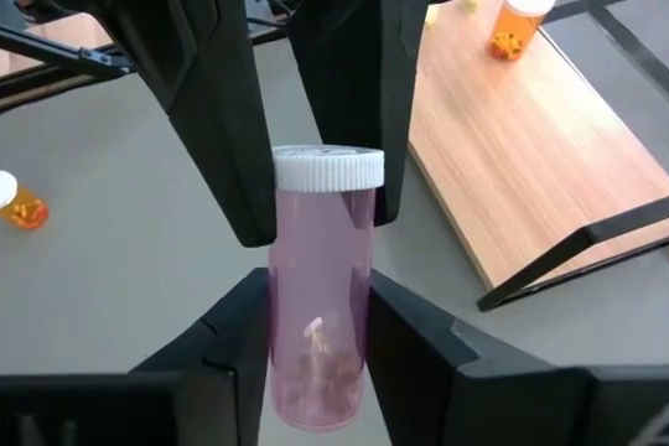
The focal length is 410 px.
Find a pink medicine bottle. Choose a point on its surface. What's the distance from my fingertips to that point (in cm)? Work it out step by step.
Where the fingertips would meet: at (322, 290), depth ≈ 10.9 cm
Pink medicine bottle: at (316, 297), depth ≈ 8.5 cm
Ahead = object depth − fingertip depth = 8.5 − 10.9 = -2.4 cm
Right of the fingertips ≈ -0.4 cm
Down from the fingertips ≈ -0.2 cm
Total distance = √(ahead² + right² + down²) = √((-2.4)² + (-0.4)² + (-0.2)²) = 2.4 cm
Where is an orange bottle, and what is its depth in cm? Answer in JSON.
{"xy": [515, 25], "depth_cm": 39.9}
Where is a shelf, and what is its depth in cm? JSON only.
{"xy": [534, 174], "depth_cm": 37.7}
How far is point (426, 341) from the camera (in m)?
0.066
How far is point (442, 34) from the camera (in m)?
0.464
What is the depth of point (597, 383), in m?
0.035
